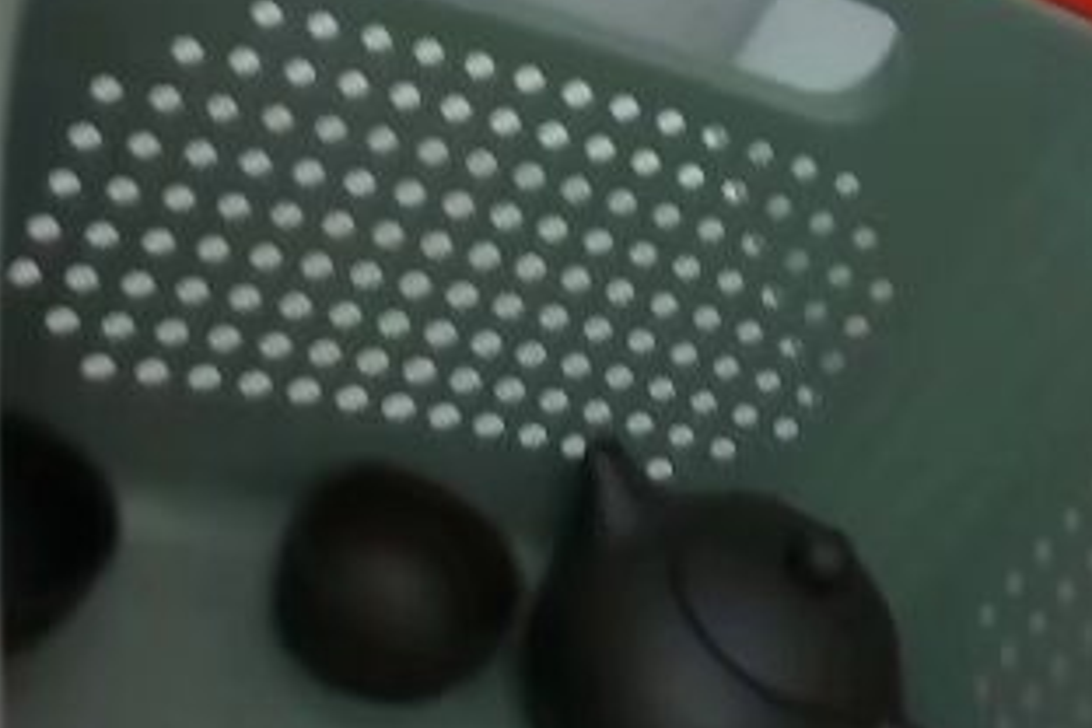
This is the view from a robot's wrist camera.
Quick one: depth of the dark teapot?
16.0 inches

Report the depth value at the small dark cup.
16.4 inches

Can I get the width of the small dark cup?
1.9 inches

